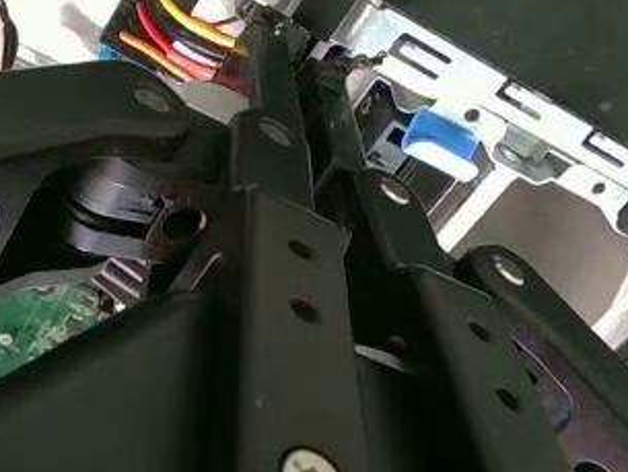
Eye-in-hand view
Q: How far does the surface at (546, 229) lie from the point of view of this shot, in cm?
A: 27.4 centimeters
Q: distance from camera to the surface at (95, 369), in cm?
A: 7.3 centimeters
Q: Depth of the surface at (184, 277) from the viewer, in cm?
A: 10.2 centimeters
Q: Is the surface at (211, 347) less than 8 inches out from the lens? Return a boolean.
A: True
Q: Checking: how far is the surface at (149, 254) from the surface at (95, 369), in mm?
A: 40 millimeters
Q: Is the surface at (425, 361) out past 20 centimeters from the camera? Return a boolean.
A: False
